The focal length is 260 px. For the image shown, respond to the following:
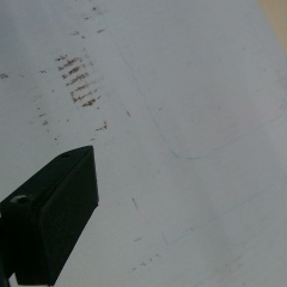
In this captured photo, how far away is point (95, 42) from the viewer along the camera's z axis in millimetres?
336

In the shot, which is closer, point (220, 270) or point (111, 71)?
point (220, 270)

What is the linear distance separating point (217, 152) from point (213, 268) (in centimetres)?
13.7

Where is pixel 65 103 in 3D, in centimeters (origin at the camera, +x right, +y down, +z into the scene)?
(-9.1, -4.8, 32.4)

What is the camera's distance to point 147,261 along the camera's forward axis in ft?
0.975

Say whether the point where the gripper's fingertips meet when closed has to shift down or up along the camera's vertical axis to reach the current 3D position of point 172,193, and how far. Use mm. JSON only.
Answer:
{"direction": "down", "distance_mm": 53}

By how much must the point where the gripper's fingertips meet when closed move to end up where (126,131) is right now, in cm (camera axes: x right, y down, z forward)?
(-4.5, -2.2, 20.9)

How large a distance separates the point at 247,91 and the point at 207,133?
0.080 metres

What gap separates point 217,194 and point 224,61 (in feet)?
0.567

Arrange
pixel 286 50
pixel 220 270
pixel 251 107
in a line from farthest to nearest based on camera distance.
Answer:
pixel 286 50
pixel 251 107
pixel 220 270

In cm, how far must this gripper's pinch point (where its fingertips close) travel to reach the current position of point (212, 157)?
21.2

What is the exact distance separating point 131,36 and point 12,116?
0.172 m

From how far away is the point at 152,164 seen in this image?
0.313 meters

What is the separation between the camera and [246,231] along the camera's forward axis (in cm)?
30.0

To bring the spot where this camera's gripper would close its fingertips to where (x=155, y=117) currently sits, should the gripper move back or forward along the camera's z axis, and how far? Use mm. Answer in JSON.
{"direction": "forward", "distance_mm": 211}

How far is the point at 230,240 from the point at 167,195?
93 mm

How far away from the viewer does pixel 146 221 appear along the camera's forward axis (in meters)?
0.303

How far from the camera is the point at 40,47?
1.099ft

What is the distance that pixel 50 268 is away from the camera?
0.071 meters

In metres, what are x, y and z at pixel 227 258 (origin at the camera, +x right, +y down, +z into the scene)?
(0.100, 0.137, 0.296)

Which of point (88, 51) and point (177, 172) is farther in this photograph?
point (88, 51)

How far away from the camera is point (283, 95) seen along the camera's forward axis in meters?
0.325

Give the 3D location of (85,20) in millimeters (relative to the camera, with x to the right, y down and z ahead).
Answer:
(-71, -155, 340)

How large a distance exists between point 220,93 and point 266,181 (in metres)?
0.125

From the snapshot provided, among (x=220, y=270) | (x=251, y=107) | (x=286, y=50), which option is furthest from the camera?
(x=286, y=50)

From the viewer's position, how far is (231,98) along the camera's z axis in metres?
0.324

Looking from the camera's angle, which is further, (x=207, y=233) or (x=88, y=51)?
(x=88, y=51)
